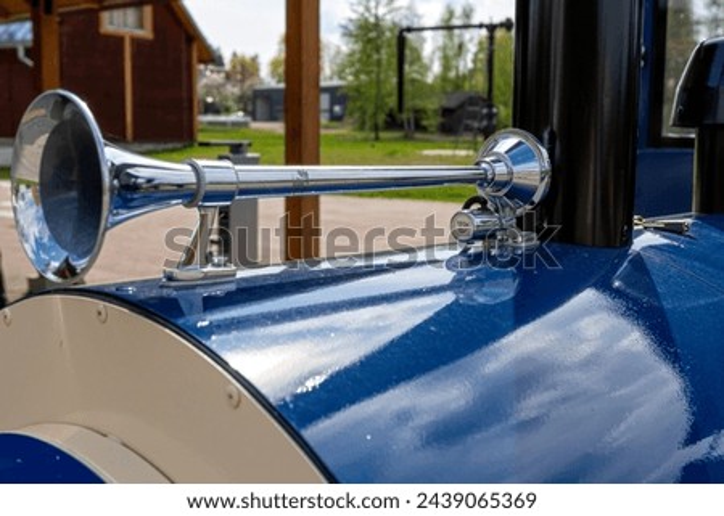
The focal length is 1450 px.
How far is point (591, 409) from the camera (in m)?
0.953
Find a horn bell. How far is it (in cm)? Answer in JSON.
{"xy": [60, 185], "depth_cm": 100.4}
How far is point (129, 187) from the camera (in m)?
0.946
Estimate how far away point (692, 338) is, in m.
1.064
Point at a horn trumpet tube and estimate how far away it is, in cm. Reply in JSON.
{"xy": [132, 182], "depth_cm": 94.7}
